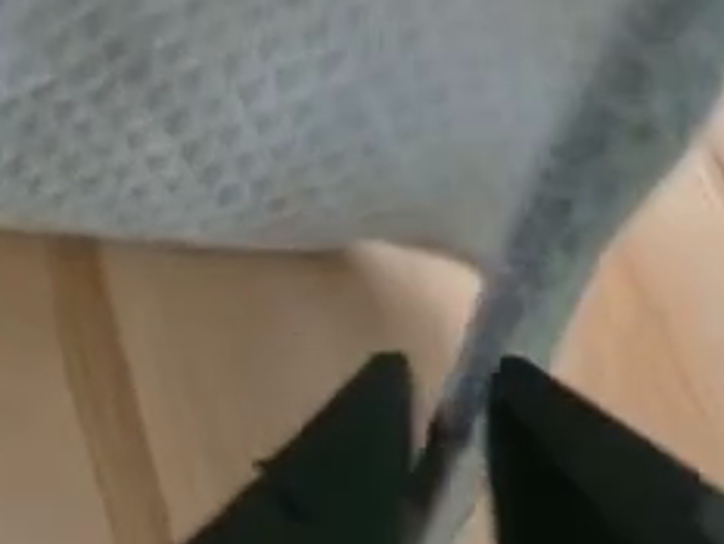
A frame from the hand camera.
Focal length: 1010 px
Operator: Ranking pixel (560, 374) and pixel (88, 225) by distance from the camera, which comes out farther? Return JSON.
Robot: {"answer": "pixel (560, 374)"}
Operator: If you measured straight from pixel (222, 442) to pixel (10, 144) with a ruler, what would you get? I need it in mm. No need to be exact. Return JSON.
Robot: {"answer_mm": 68}
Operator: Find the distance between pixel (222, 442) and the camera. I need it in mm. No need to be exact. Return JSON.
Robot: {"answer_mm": 196}
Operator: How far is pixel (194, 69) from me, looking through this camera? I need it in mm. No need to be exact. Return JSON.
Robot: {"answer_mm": 165}
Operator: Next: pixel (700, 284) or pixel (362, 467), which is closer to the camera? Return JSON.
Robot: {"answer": "pixel (362, 467)"}
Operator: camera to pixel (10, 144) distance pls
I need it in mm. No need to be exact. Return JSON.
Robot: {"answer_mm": 177}
